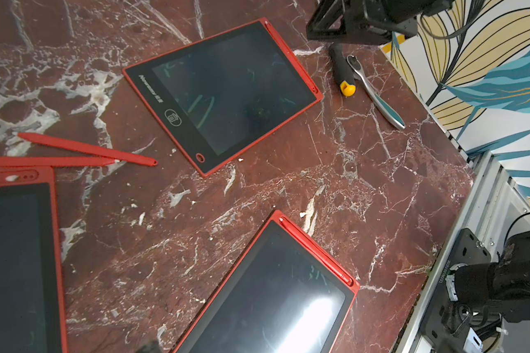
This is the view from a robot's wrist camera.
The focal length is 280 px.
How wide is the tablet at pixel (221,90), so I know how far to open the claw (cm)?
14.3 cm wide.
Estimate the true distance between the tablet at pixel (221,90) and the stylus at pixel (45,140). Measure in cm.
The distance is about 18.3 cm.
